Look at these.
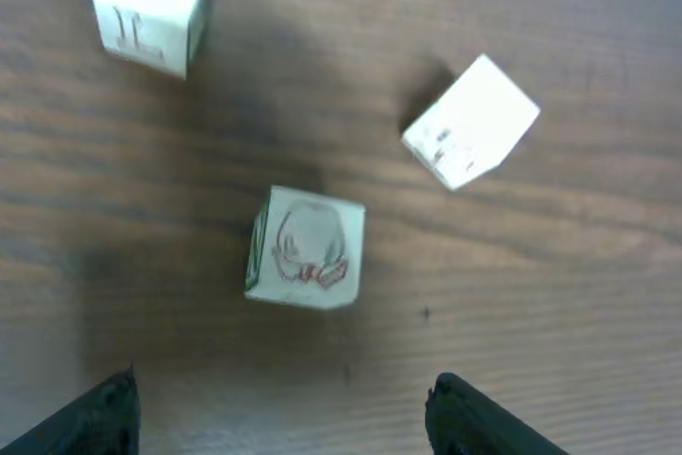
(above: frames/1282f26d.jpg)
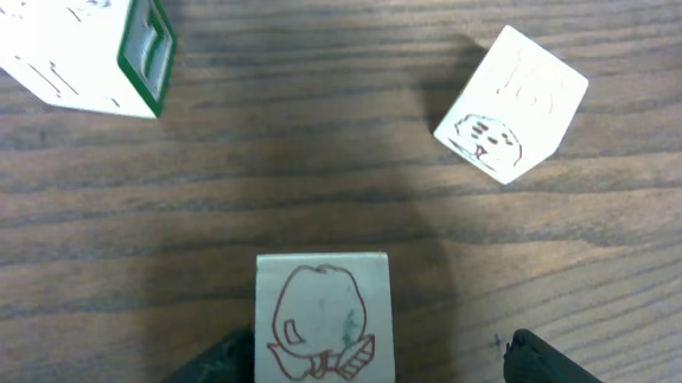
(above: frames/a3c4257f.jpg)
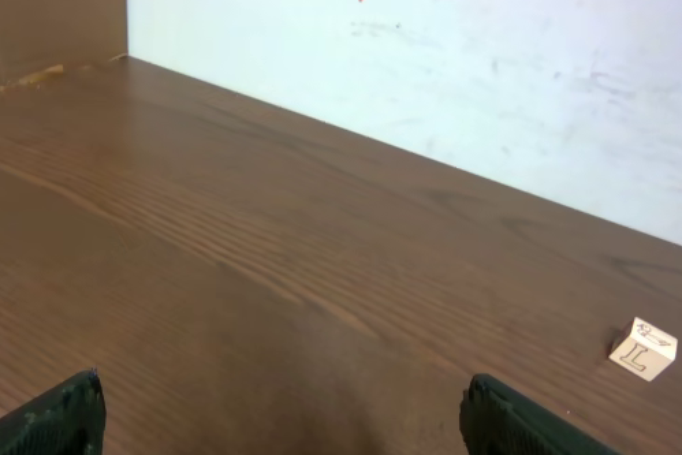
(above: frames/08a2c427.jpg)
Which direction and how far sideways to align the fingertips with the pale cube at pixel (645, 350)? That's 26.8 cm right.
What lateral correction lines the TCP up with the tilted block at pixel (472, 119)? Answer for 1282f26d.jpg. It comes to 6.6 cm right.
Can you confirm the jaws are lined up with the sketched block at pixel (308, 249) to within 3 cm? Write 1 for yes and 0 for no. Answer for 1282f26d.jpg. 1
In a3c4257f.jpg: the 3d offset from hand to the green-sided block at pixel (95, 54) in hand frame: The move is 6.8 cm left, 6.7 cm up and 2.7 cm forward.
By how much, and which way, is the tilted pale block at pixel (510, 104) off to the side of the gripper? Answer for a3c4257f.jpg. Best guess: 3.7 cm right.
